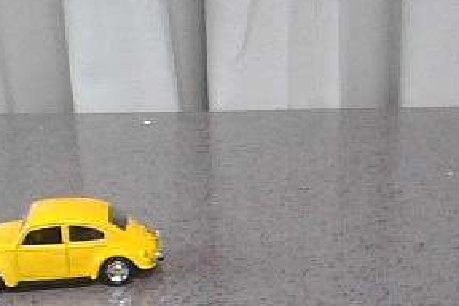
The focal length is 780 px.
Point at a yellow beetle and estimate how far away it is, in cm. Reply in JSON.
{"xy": [72, 238], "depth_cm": 41.4}
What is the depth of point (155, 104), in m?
0.753
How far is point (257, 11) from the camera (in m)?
0.710
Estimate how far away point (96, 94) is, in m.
0.756
